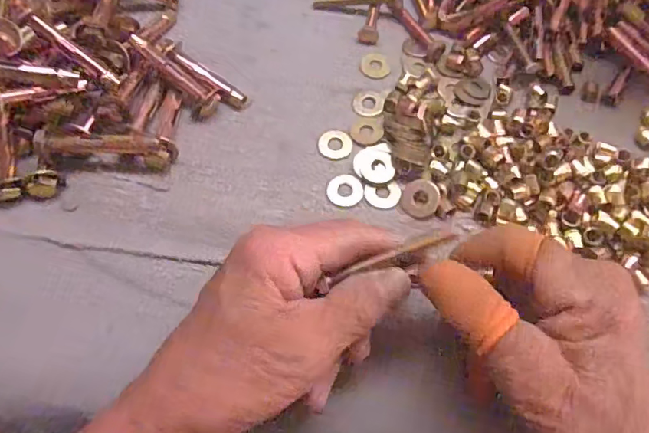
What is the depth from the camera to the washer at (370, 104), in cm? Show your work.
Opposite edges: (351, 104), (384, 104)
Physical span across the line of sight ≈ 2.1 cm
Span in the image = 384 − 351 = 33 px
Focal length ≈ 510 px
Distance = focal length × physical span / span in the image = 510 × 2.1 / 33 = 32.5 cm
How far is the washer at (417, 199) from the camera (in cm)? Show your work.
Opposite edges: (398, 203), (440, 203)
Physical span across the line of sight ≈ 2.3 cm
Span in the image = 440 − 398 = 42 px
Distance = focal length × physical span / span in the image = 510 × 2.3 / 42 = 27.9 cm
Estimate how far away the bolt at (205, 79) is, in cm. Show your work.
Opposite edges: (168, 49), (245, 107)
Physical span across the line of sight ≈ 6.0 cm
Span in the image = √((245 − 168)² + (107 − 49)²) = 96 px
Distance = focal length × physical span / span in the image = 510 × 6.0 / 96 = 31.9 cm
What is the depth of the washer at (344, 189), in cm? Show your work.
Opposite edges: (325, 191), (364, 191)
Physical span across the line of sight ≈ 2.2 cm
Span in the image = 364 − 325 = 39 px
Distance = focal length × physical span / span in the image = 510 × 2.2 / 39 = 28.8 cm
